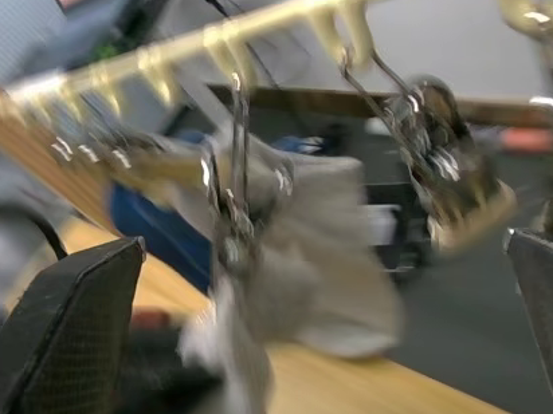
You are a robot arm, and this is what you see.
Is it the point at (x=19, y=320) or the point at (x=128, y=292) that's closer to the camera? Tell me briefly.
Looks like the point at (x=19, y=320).
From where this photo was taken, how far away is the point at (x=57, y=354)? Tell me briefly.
66 millimeters, roughly.
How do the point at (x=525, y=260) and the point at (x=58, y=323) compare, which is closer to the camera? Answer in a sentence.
It looks like the point at (x=58, y=323) is nearer.
